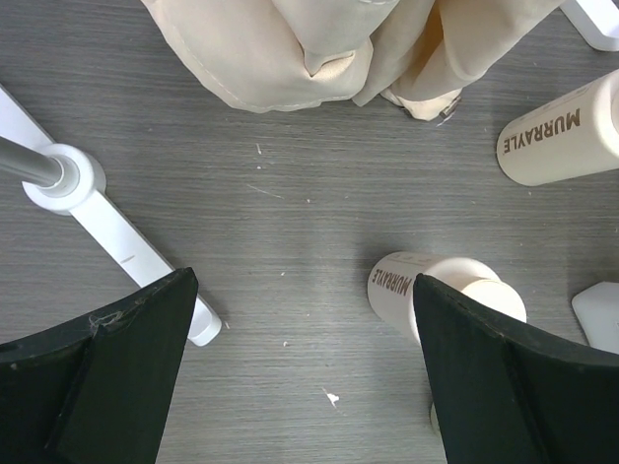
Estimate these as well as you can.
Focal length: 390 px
So which is further, the cloth near column 319, row 45 or point column 315, row 249? Use a full sentence.

Between point column 315, row 249 and the cloth near column 319, row 45, the one that lies farther from the camera is point column 315, row 249.

What's the depth to point column 429, row 209? Use cm. Roughly is fine. Use a full sentence.

The camera is separated from point column 429, row 209 by 38 centimeters.

For this image, determine the depth of point column 146, row 194. Use cm. Roughly is fine. Use a full sentence.

Point column 146, row 194 is at a depth of 35 centimeters.

distance point column 315, row 249 and the cloth near column 319, row 45
Use cm. Roughly is fine. Use a full sentence.

The estimated distance from the cloth near column 319, row 45 to point column 315, row 249 is 27 centimeters.

Can you tell how far point column 85, row 303 is from the camera? Use cm. Roughly is fine. Use a full sentence.

The distance from the camera to point column 85, row 303 comes out to 34 centimeters.

How far from the camera would you say point column 177, row 398 is? Use cm. Roughly is fine. Use a full sentence.

From the viewpoint of this photo, point column 177, row 398 is 35 centimeters away.

Please report the distance between the lens and point column 222, row 452. Use cm. Roughly is fine. Use a full sentence.

As far as I can tell, point column 222, row 452 is 35 centimeters from the camera.

